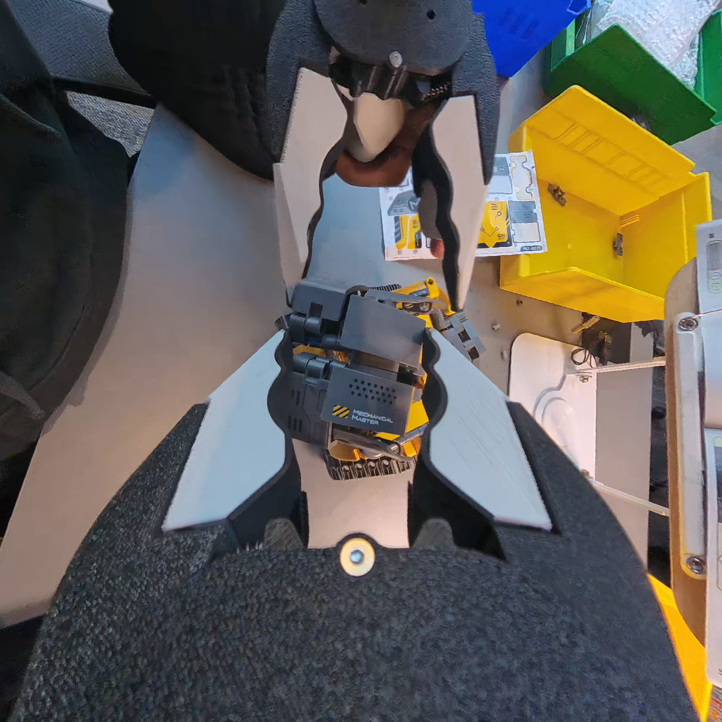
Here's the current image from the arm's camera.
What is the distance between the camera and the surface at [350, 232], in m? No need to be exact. 0.33 m
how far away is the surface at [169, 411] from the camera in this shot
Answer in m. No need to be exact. 0.25 m
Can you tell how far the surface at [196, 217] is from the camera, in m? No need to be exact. 0.27 m
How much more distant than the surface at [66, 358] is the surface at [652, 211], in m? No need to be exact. 0.27 m
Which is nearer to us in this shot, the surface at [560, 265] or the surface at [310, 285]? the surface at [310, 285]
